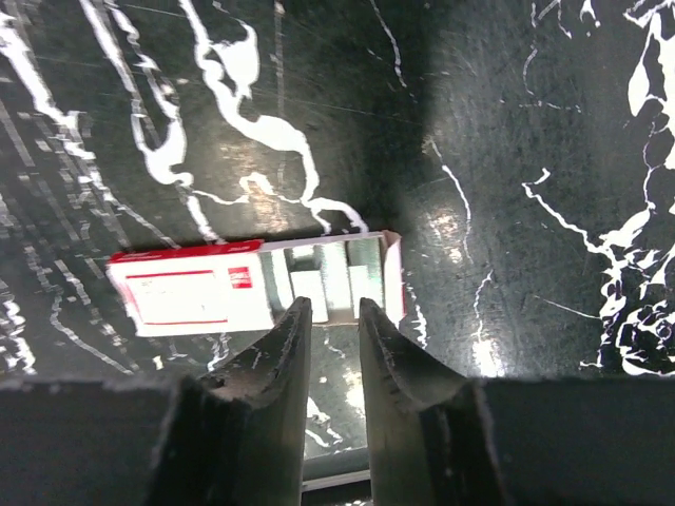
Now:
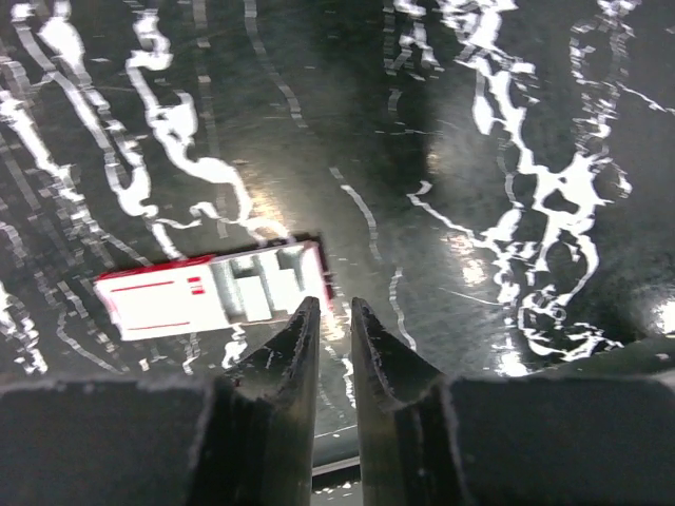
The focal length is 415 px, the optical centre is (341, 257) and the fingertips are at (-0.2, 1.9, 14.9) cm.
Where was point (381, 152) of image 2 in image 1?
[498, 127]
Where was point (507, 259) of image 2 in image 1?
[621, 268]
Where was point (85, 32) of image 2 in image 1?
out of view
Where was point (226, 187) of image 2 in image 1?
[290, 156]
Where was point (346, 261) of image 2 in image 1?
[429, 259]
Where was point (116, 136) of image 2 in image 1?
[149, 77]
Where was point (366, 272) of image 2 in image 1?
[451, 272]
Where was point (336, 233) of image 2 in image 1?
[423, 224]
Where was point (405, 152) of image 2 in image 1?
[529, 130]
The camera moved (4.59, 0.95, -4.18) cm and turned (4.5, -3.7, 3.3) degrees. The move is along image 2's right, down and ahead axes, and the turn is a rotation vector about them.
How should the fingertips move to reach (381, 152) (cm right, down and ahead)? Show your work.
Same point in image 1: (498, 127)
Lens distortion: small
Without the rotation = (498, 127) rotated by (-4.5, 3.7, -3.3) degrees = (519, 150)
Disparity in x = 519 − 381 = 138 px
Pixels from centre = 519 − 341 = 178 px
Depth = (focal length × move right − pixels from centre × move ahead) / disparity = (415 × 4.59 − 178 × (-4.18)) / 138 = (1904.85 − (-744.04)) / 138 = 2648.89 / 138 = 19.2 cm
Right of the camera = (x − centre x) × depth / focal length = (381 − 341) × 19.2 / 415 = 1.9 cm
Down from the camera = (y − centre y) × depth / focal length = (152 − 257) × 19.2 / 415 = -4.9 cm
Offset = (right, down, depth) − fingertips = (1.9, -4.9, 19.2) − (-0.2, 1.9, 14.9) = (2.1, -6.8, 4.3) cm
Is that point where the fingertips would close? no
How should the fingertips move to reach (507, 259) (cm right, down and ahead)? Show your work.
Same point in image 1: (621, 268)
Lens distortion: small
Without the rotation = (621, 268) rotated by (-4.5, 3.7, -3.3) degrees = (664, 284)
Disparity in x = 664 − 507 = 157 px
Pixels from centre = 664 − 341 = 323 px
Depth = (focal length × move right − pixels from centre × move ahead) / disparity = (415 × 4.59 − 323 × (-4.18)) / 157 = (1904.85 − (-1350.14)) / 157 = 3254.99 / 157 = 20.7 cm
Right of the camera = (x − centre x) × depth / focal length = (507 − 341) × 20.7 / 415 = 8.3 cm
Down from the camera = (y − centre y) × depth / focal length = (259 − 257) × 20.7 / 415 = 0.1 cm
Offset = (right, down, depth) − fingertips = (8.3, 0.1, 20.7) − (-0.2, 1.9, 14.9) = (8.5, -1.8, 5.8) cm
Is that point where the fingertips would close? no
